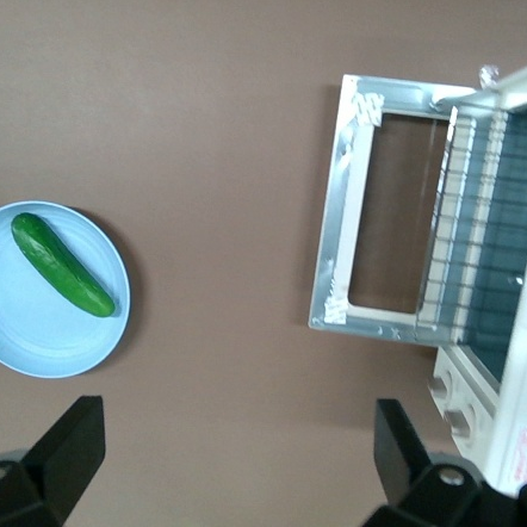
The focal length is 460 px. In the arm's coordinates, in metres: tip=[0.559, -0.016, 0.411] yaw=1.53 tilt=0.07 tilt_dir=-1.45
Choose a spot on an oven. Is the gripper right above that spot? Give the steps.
Oven: pixel (488, 237)
Where the gripper would land: (293, 237)
Gap right in the image ≈ 0.213 m
Gap up in the image ≈ 0.005 m
Image right, in the arm's axes = (cos(yaw), sin(yaw)) = (cos(1.53), sin(1.53)) = (0.041, 0.999)
Image up, in the arm's axes = (-sin(yaw), cos(yaw)) = (-0.999, 0.041)
Move = gap right * image right + gap up * image up = 0.213 * (0.041, 0.999) + 0.005 * (-0.999, 0.041) = (0.004, 0.213) m
New position = tip + move = (0.559, -0.016) + (0.004, 0.213) = (0.563, 0.197) m
Length of the move = sqrt(0.004^2 + 0.213^2) = 0.213 m
Lined up (within 0.02 m)? 0.213 >= 0.02, so no
